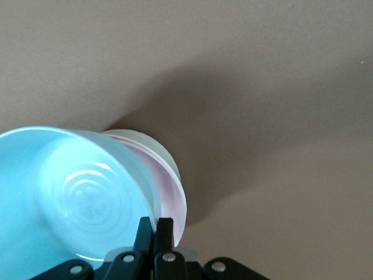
### Which is the more distant of the pale pink round plastic bowl seen at [172, 196] and the sky-blue bowl seen at [36, 209]?
The pale pink round plastic bowl

### how far between pixel [232, 136] and the white glossy plastic bowl seen at [150, 146]
Give it in inches. Roughly is fine.
~3 inches

### i need the depth for the white glossy plastic bowl seen at [150, 146]
Give it in inches. Roughly is fine.
~9 inches

### Depth of pixel [4, 148] from the viewer, in inches? Roughly is fine.
~7 inches

### From this vantage point, how far off is pixel [133, 128], in inches? Roughly is fine.
~10 inches

### What's the depth to pixel [343, 258], in inches? Roughly is fine.
~11 inches

